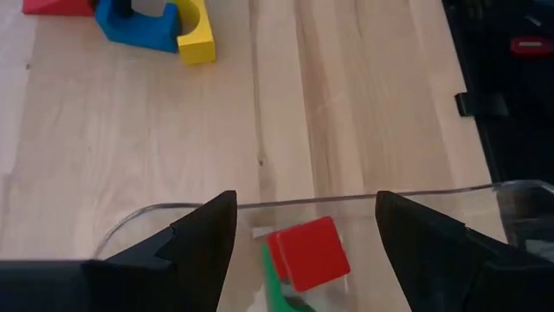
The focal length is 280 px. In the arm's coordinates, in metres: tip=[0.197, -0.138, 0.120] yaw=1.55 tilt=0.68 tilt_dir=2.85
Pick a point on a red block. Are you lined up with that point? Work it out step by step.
Red block: pixel (311, 254)
Spot straight below the gripper: (259, 228)
Offset right in the picture ≈ 0.021 m
Offset up in the picture ≈ -0.019 m
Picture right, in the arm's axes = (cos(yaw), sin(yaw)) = (cos(1.55), sin(1.55)) = (0.021, 1.000)
Picture up, in the arm's axes = (-sin(yaw), cos(yaw)) = (-1.000, 0.021)
Move = offset right × picture right + offset up × picture up = 0.021 × (0.021, 1.000) + (-0.019) × (-1.000, 0.021) = (0.019, 0.021) m
New position = tip + move = (0.197, -0.138) + (0.019, 0.021) = (0.216, -0.117) m
Distance to move = √(0.019² + 0.021²) = 0.028 m
Lined up (within 0.02 m)? 0.028 ≥ 0.02, so no
